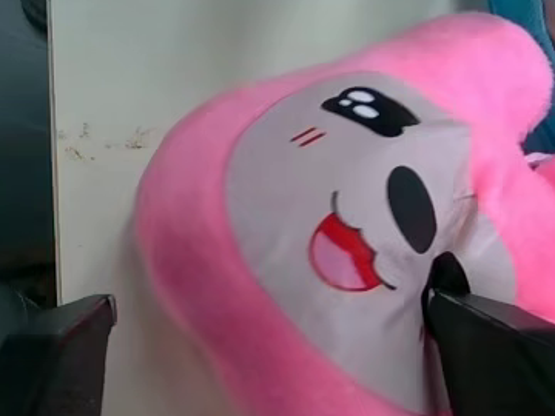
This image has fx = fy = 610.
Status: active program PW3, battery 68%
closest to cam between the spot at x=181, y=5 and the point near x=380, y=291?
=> The point near x=380, y=291
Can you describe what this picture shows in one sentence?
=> A pink plush toy with a pale, smiling cartoon face lies on a light-coloured surface, with dark gripper fingers visible at the lower edges.
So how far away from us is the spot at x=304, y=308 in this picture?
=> 9.2 cm
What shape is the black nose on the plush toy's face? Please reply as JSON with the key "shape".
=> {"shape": "oval"}
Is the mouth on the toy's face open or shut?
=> The toy's mouth is open.
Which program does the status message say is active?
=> The active program is PW3.
